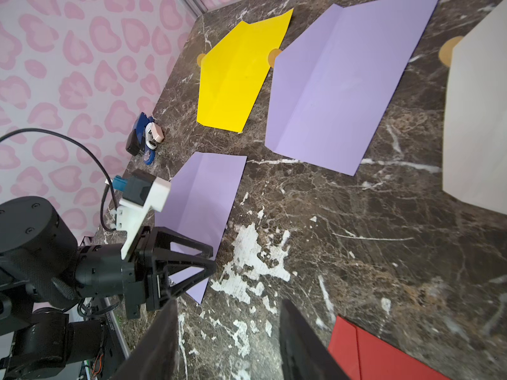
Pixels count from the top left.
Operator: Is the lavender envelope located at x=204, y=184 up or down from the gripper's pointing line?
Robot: Down.
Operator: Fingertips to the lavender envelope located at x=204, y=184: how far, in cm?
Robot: 29.8 centimetres.
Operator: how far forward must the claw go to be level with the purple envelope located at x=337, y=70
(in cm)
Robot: 25.9 centimetres.
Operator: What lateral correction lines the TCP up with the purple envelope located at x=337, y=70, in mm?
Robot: Right: 145 millimetres.
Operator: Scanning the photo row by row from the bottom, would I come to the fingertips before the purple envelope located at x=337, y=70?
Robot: Yes.
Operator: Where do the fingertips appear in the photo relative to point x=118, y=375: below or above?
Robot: Above.
